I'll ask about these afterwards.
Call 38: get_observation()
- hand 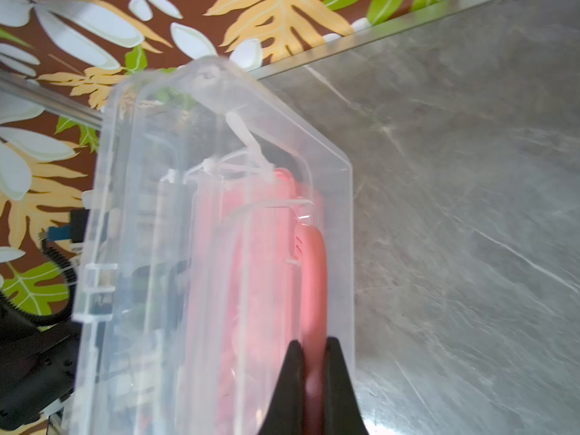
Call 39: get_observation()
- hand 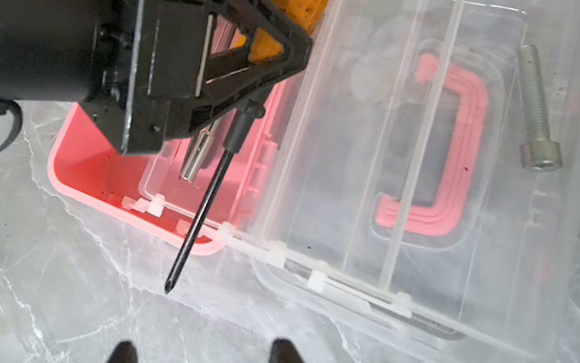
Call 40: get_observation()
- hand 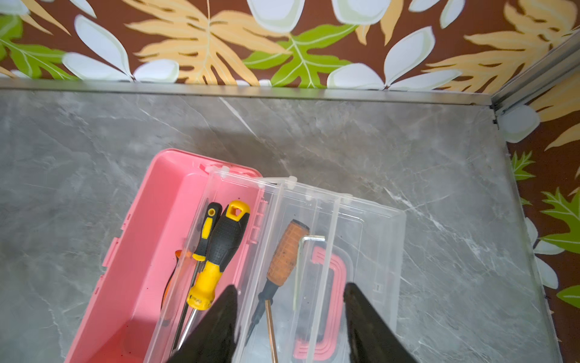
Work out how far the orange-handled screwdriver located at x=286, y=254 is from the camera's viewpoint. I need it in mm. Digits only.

214

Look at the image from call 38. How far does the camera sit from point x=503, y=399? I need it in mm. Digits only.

198

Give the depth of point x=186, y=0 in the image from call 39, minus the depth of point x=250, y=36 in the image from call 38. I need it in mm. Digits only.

-275

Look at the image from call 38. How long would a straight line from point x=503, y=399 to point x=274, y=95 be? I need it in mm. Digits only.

428

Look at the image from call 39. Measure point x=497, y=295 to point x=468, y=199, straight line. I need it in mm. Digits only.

61

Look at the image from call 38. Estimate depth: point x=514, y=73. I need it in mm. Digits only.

223

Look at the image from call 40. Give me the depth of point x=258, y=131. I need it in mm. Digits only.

363

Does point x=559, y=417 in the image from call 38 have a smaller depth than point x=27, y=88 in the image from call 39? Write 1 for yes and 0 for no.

0

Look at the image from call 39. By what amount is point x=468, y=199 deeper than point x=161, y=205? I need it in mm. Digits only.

83

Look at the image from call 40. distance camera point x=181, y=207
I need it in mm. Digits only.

327

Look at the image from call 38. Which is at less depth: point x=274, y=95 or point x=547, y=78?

point x=547, y=78

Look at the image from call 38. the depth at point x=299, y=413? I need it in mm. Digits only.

67

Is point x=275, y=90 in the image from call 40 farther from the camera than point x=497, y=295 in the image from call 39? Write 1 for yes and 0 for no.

1

